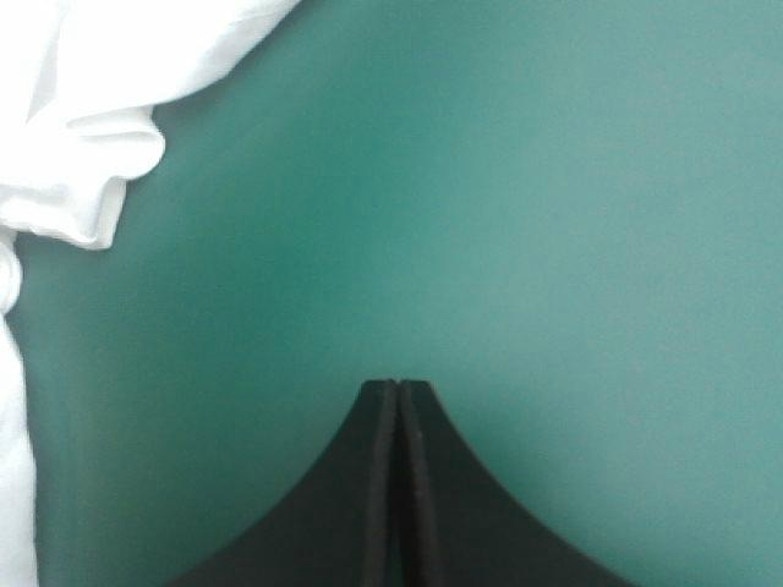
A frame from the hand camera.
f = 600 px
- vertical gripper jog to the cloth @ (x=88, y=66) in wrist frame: Up by 6.5 centimetres.
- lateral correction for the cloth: Left by 8.4 centimetres.
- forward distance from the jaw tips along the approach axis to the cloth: 7.2 centimetres.
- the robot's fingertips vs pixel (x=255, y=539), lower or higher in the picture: Higher.
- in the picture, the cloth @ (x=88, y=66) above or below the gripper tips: Above.
